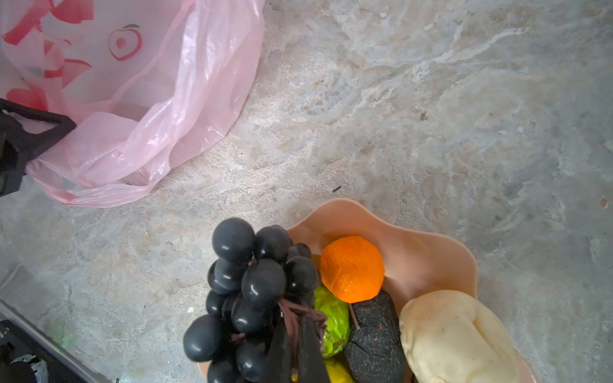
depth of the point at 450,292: 15.0 centimeters
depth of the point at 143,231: 30.0 centimeters
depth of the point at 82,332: 30.3 centimeters
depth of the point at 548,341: 20.0 centimeters
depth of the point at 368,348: 18.3 centimeters
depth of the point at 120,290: 29.7 centimeters
